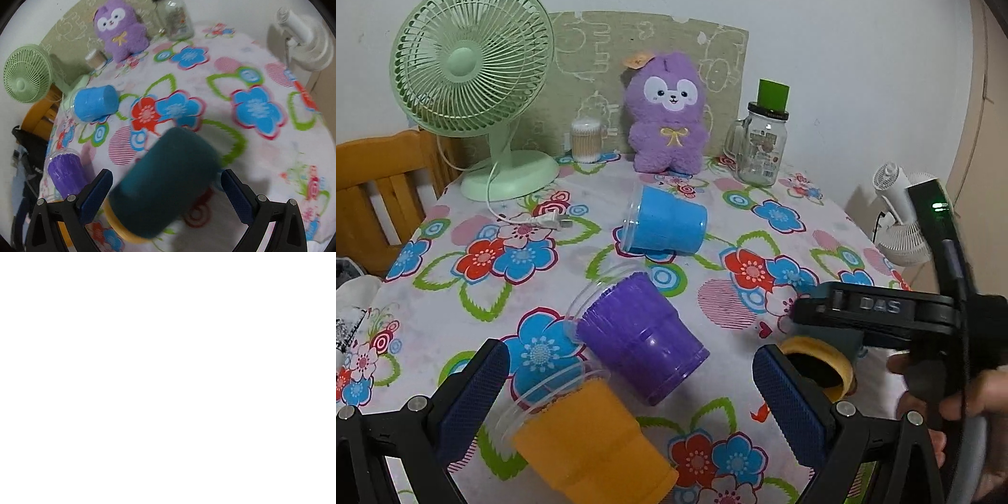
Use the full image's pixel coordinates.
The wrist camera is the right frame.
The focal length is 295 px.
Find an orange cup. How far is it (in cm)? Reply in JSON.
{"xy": [594, 445], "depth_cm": 11.5}
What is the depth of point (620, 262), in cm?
30.6
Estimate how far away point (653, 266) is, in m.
0.302
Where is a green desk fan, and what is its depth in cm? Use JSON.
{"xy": [474, 69], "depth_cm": 24.7}
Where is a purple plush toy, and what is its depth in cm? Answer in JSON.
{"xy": [667, 116], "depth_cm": 42.8}
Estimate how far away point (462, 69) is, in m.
0.240
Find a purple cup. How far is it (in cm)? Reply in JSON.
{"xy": [641, 335], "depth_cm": 17.0}
